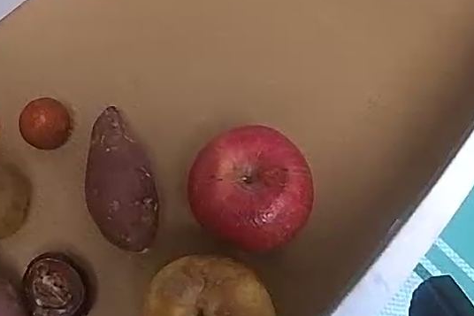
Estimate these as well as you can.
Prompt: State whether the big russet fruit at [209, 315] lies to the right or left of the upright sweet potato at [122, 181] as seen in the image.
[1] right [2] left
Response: [1] right

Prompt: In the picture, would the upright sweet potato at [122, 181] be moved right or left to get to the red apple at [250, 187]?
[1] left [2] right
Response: [2] right

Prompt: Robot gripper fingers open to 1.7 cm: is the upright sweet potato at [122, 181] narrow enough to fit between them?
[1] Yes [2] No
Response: [2] No

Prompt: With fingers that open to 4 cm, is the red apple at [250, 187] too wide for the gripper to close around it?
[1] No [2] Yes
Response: [2] Yes

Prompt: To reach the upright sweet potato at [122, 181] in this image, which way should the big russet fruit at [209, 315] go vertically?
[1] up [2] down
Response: [1] up

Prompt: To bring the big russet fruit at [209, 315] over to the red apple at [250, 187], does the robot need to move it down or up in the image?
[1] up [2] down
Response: [1] up

